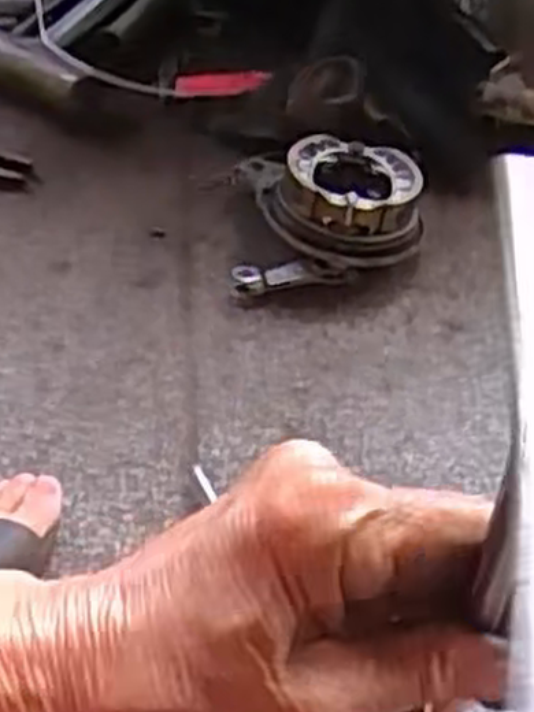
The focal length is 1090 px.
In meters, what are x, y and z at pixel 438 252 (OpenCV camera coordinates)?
(0.142, -0.086, 0.902)

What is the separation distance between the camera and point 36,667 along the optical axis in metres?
0.25

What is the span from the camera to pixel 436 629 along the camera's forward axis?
0.27 m

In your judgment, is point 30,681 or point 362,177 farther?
point 362,177

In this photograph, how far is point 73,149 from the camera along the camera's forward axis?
3.212 ft

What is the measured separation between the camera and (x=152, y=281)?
0.88 m

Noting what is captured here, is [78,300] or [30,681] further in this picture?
[78,300]

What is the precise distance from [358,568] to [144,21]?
0.99 meters

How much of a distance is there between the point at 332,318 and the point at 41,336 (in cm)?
22.6

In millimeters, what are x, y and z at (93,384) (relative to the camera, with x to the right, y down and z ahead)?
(-128, 21, 815)

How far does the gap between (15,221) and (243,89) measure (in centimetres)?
26.7

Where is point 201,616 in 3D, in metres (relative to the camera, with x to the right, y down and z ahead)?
(-0.015, 0.059, 0.247)

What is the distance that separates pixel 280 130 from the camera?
981 mm

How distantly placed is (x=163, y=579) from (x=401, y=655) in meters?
0.06

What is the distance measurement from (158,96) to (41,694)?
856 mm

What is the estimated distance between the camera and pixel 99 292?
0.87 metres

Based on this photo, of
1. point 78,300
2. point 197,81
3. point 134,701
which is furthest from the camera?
point 197,81

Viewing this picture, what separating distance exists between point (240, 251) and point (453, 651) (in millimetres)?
659

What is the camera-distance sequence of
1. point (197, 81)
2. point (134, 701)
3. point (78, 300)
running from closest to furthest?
point (134, 701)
point (78, 300)
point (197, 81)

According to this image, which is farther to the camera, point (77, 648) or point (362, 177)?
point (362, 177)

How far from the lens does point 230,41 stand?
1.11 meters

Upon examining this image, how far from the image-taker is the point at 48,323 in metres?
0.86

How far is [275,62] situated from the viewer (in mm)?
1081
